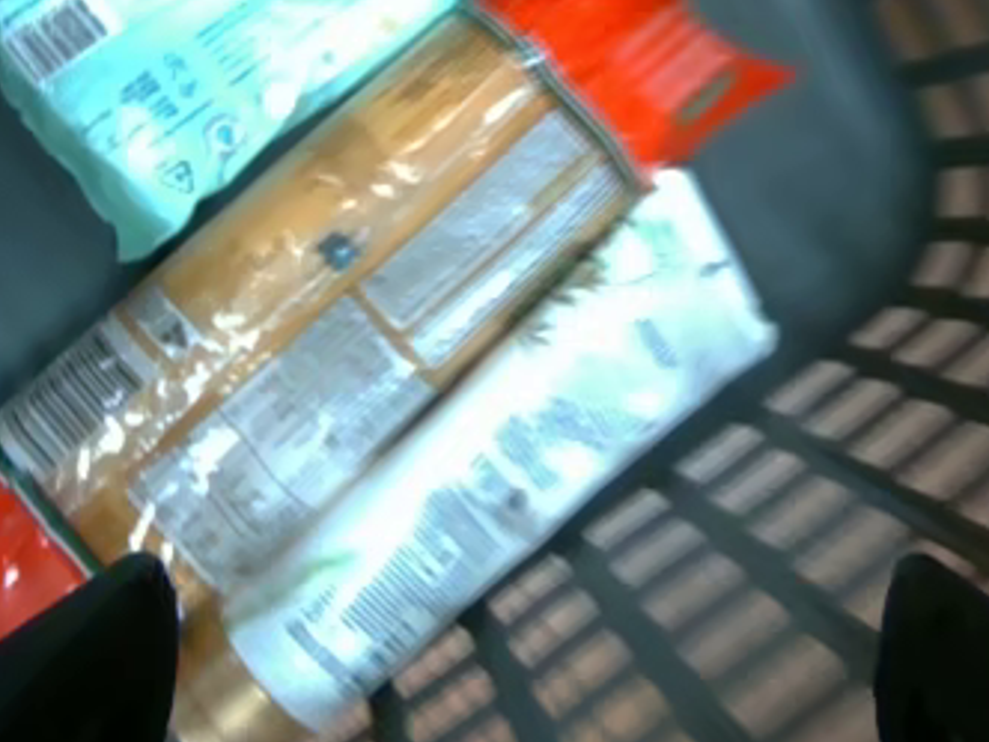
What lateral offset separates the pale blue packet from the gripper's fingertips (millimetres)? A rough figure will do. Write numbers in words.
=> left: ninety-three millimetres
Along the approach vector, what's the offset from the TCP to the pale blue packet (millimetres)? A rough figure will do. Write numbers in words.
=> one hundred ninety-four millimetres
